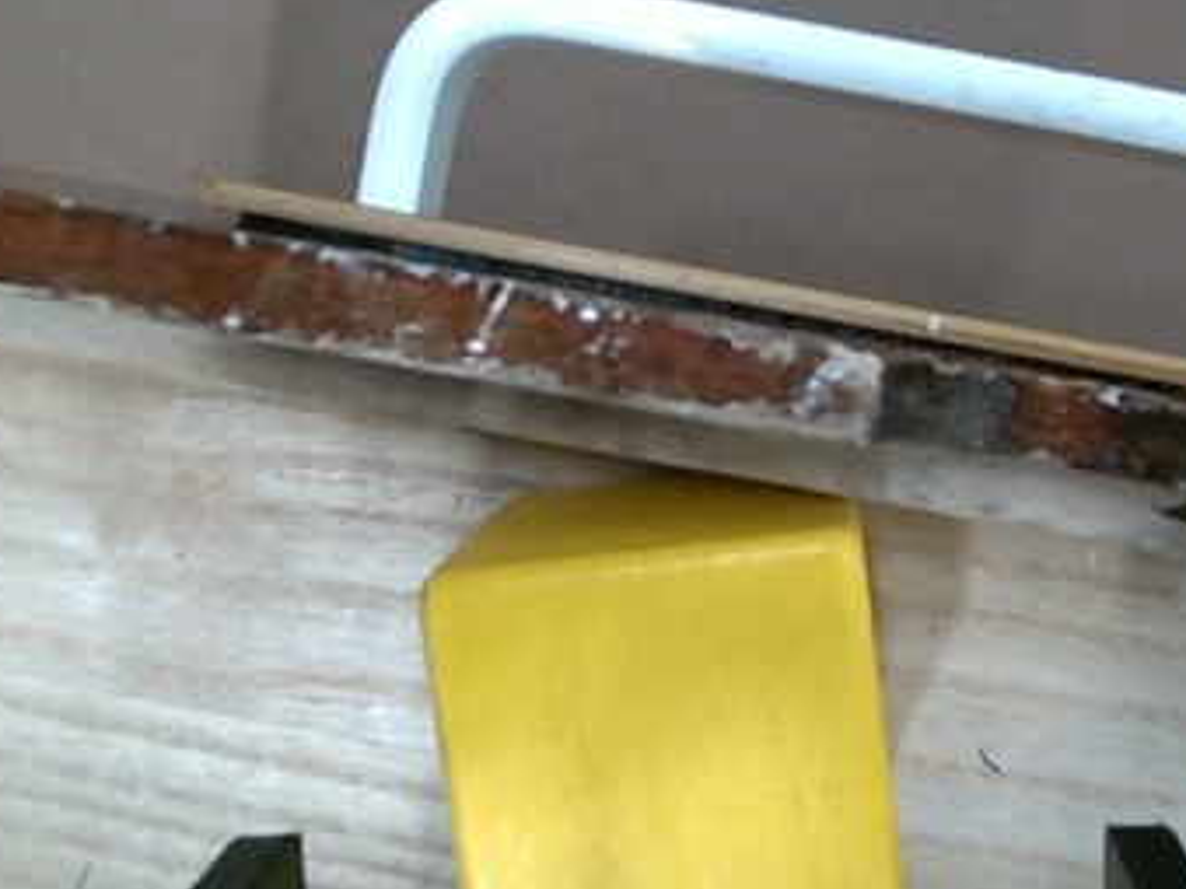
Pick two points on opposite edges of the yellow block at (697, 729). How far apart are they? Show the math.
Physical size ≈ 4.7 cm
Endpoints: (442, 759), (880, 708)
Apparent size = √((880 − 442)² + (759 − 708)²) = 441 px
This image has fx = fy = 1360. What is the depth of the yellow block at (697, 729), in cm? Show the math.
Distance from the camera = focal length × physical size ÷ apparent size = 1360 × 4.7 ÷ 441 = 14.5 cm
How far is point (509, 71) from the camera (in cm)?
30.1
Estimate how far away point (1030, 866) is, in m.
0.200
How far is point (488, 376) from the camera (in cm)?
12.4
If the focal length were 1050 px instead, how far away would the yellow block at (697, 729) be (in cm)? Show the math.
Distance from the camera = focal length × physical size ÷ apparent size = 1050 × 4.7 ÷ 441 = 11.2 cm
